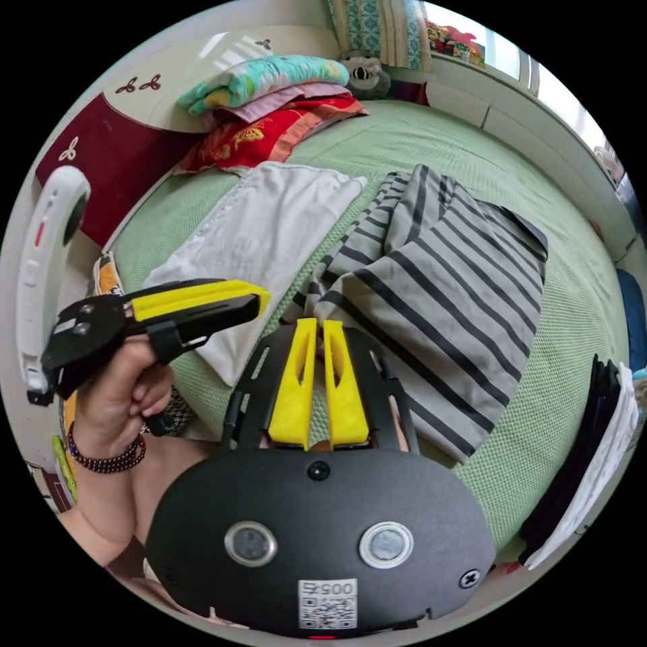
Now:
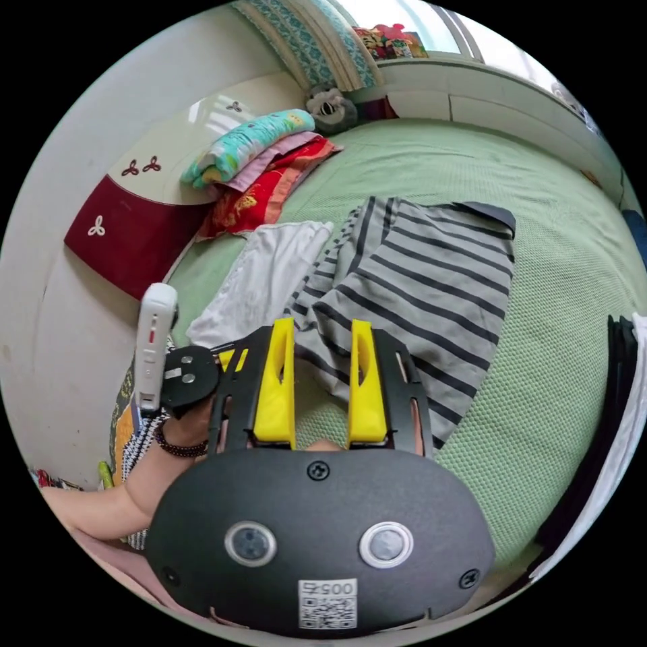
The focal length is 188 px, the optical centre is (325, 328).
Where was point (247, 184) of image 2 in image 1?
[257, 116]
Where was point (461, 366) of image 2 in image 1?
[502, 375]
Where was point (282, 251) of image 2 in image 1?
[295, 196]
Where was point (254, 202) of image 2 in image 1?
[260, 136]
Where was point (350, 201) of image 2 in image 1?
[382, 164]
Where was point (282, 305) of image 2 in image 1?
[297, 266]
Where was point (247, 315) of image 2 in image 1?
[233, 270]
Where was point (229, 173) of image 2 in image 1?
[241, 98]
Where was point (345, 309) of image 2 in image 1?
[398, 284]
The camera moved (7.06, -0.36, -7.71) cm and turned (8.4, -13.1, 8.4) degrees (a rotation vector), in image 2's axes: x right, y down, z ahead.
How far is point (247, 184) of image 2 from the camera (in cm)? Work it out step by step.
In image 1: (257, 116)
Lens distortion: too large to triangulate
Depth by eye ~ 43.1 cm
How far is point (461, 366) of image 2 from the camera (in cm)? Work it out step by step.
In image 1: (502, 375)
Lens distortion: too large to triangulate
Depth by eye ~ 16.7 cm
